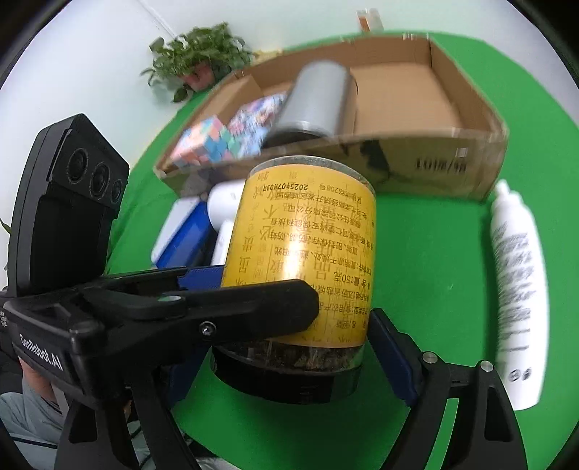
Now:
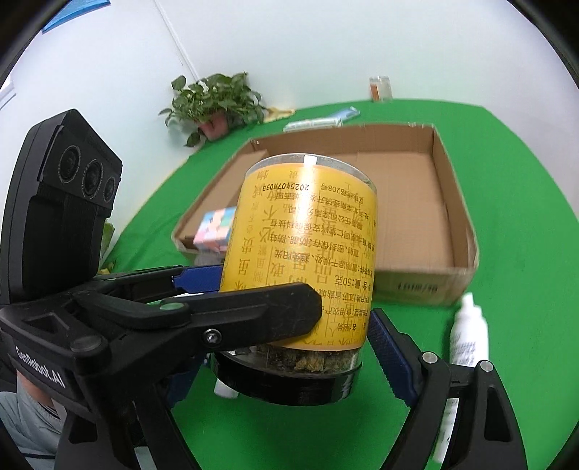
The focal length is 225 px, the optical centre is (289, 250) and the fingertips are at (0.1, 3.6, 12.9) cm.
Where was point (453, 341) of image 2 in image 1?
[498, 235]
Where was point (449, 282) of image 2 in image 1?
[479, 154]
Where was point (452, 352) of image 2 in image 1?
[498, 249]
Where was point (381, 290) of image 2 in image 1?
[396, 173]
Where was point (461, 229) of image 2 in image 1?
[477, 113]
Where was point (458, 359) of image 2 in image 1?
[509, 257]
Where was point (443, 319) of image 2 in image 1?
[477, 216]
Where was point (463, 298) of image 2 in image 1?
[497, 187]
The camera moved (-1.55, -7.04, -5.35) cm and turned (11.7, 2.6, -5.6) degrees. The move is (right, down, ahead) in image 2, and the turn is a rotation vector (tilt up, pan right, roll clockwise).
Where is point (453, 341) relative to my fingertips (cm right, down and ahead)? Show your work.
In image 1: (498, 235)
Lens distortion: too large to triangulate
Depth ≈ 18.4 cm
Right of the camera ≈ 18.3 cm
Down from the camera ≈ 10.1 cm
From the fingertips = (right, down, depth) - fingertips = (18.3, 10.1, 18.4) - (0.1, 3.6, 12.9) = (18.2, 6.5, 5.5) cm
Is that point where the fingertips would close? no
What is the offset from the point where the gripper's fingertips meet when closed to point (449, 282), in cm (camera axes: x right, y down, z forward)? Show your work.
In image 1: (479, 154)
Lens distortion: too large to triangulate
Depth ≈ 19.5 cm
Right of the camera ≈ 17.3 cm
Down from the camera ≈ 3.4 cm
From the fingertips = (right, down, depth) - fingertips = (17.3, 3.4, 19.5) - (0.1, 3.6, 12.9) = (17.2, -0.2, 6.6) cm
Is that point where the fingertips would close? no
